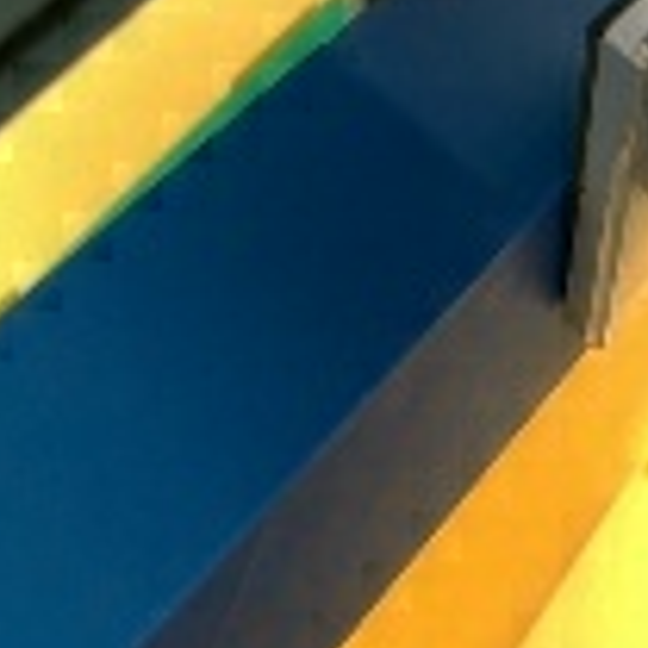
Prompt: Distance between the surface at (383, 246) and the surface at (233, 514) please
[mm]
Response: approx 31 millimetres

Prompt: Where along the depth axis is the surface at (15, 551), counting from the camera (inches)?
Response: Estimated at 4.0 inches.

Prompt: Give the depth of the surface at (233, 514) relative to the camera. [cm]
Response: The depth is 10.1 centimetres.

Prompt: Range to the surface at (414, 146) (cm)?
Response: 12.5 centimetres or so.

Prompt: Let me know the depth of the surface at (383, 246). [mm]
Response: Close to 117 millimetres.

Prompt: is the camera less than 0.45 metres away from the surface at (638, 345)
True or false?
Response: True.

